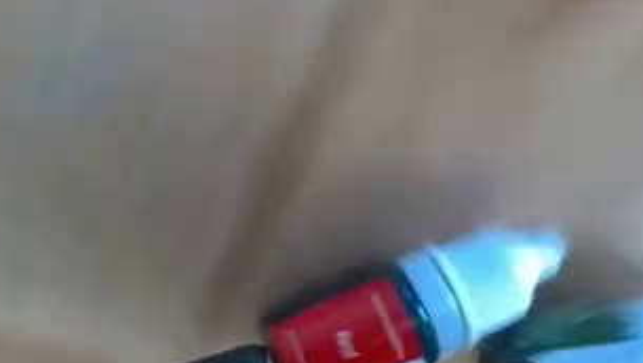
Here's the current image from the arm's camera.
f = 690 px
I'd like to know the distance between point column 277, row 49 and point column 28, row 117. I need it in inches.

1.4 inches

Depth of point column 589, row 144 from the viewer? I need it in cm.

11.4 centimeters

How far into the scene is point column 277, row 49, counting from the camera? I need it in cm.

9.7 centimeters

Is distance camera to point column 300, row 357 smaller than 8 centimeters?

no

